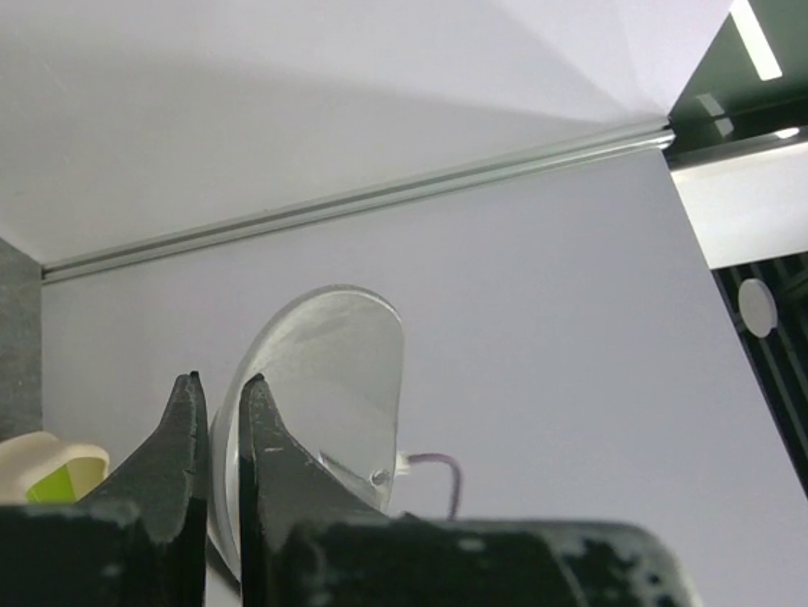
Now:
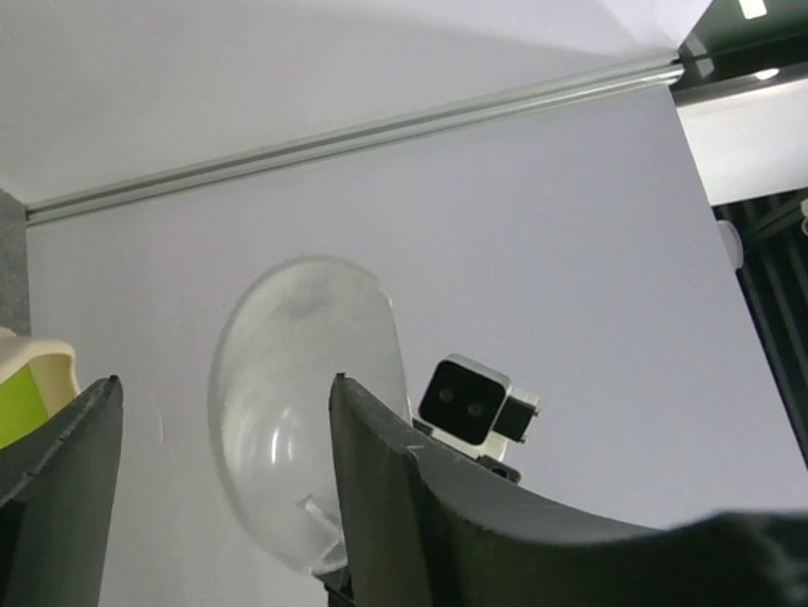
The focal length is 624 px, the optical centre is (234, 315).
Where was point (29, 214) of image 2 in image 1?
[45, 273]
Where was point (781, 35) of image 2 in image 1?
[799, 95]
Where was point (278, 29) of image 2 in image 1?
[273, 102]
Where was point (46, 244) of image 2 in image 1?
[61, 301]
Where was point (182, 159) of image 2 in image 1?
[189, 221]
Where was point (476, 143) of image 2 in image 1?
[473, 205]
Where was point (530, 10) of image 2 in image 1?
[515, 82]
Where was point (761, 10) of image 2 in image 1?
[776, 73]
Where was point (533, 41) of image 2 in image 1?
[521, 109]
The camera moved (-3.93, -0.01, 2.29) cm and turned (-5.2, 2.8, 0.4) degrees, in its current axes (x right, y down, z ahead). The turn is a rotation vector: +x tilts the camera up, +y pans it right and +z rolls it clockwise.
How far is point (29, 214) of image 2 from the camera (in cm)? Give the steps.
In image 1: (45, 273)
Lens distortion: small
With the camera's turn undone = (45, 273) rotated by (5.2, -2.8, -0.4) degrees = (9, 216)
Parallax in x = 9 - 29 = -20 px
Pixels from centre = 9 - 234 = -225 px
Depth = (focal length · move right - pixels from centre · move ahead) / parallax = (624 · (-3.93) - (-225) · 2.29) / (-20) = (-2452.32 - (-515.25)) / (-20) = -1937.07 / (-20) = 96.9 cm
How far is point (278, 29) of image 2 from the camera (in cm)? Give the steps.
In image 1: (273, 102)
Lens distortion: small
With the camera's turn undone = (273, 102) rotated by (5.2, -2.8, -0.4) degrees = (242, 37)
Parallax in x = 242 - 278 = -36 px
Pixels from centre = 242 - 234 = 8 px
Depth = (focal length · move right - pixels from centre · move ahead) / parallax = (624 · (-3.93) - 8 · 2.29) / (-36) = (-2452.32 - 18.32) / (-36) = -2470.64 / (-36) = 68.6 cm
